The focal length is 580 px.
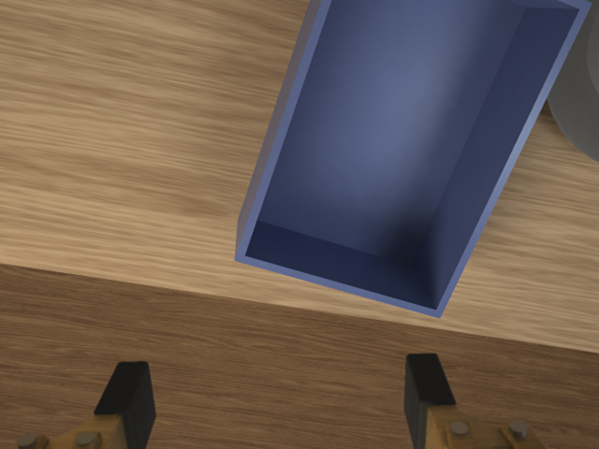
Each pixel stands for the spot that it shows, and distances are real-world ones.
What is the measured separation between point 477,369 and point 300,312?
1.698 feet

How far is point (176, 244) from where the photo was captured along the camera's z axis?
492 millimetres

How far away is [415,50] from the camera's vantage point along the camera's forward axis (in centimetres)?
44.5

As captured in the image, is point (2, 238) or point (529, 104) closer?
point (529, 104)

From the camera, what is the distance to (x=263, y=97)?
1.487ft

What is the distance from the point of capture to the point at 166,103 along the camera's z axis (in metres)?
0.450

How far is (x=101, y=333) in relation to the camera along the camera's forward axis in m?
1.456

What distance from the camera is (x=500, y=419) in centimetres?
164.2

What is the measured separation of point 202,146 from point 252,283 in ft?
0.422

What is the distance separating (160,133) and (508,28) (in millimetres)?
280

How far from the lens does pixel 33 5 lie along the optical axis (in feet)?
1.372

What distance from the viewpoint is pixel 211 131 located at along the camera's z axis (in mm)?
460

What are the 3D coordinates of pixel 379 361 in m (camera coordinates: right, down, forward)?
(0.212, 0.363, 1.543)

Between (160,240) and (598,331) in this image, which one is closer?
(160,240)

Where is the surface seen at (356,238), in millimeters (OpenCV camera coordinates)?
(48, 12, 498)

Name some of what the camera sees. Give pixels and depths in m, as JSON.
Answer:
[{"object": "bin", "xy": [399, 140], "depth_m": 0.470}]

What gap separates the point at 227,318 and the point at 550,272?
1.040 metres

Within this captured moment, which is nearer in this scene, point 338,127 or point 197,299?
point 338,127
